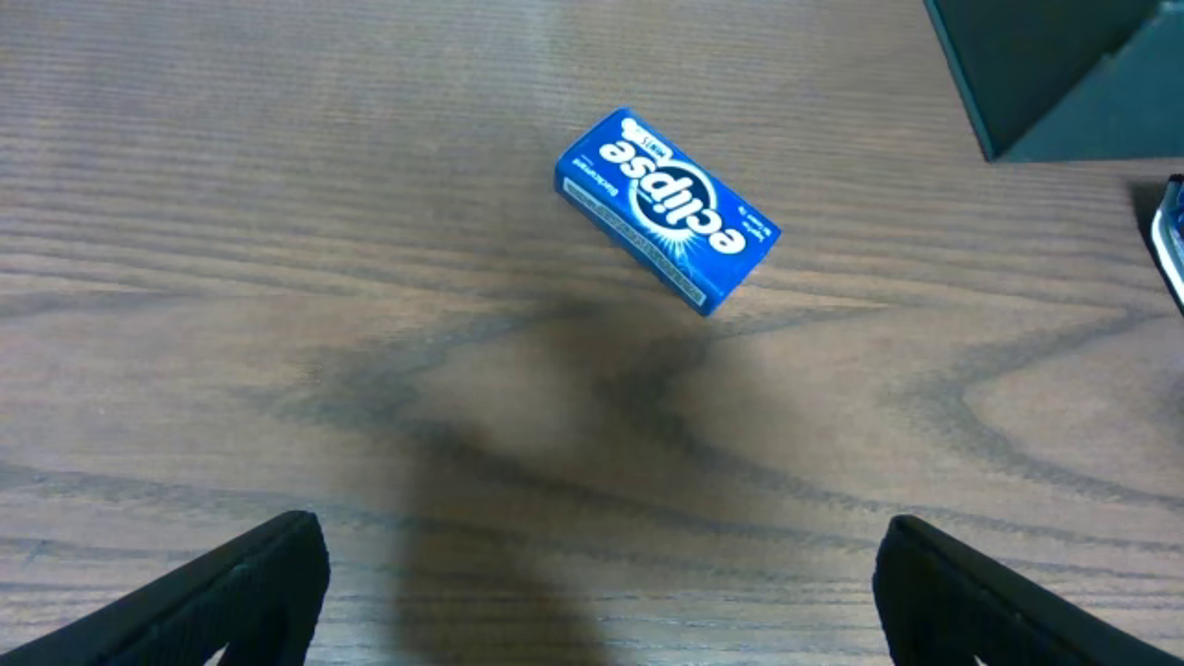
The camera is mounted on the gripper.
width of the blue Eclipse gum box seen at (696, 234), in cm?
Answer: Best guess: 3.9 centimetres.
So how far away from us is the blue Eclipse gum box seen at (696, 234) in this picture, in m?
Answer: I'd say 0.206 metres.
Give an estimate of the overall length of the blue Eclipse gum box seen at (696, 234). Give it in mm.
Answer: I'd say 76 millimetres.
